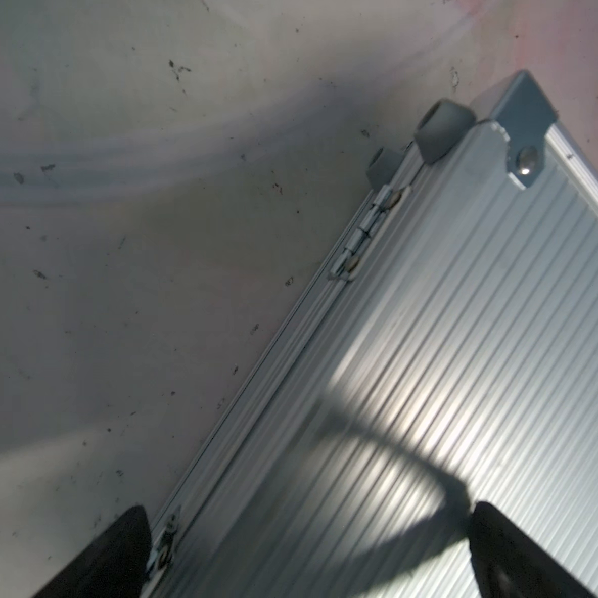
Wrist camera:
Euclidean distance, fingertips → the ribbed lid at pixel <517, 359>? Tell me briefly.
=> Estimated at 6.6 centimeters.
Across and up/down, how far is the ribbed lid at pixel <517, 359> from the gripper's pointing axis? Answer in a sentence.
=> It's 5.5 centimeters right and 3.4 centimeters up in the gripper's frame.
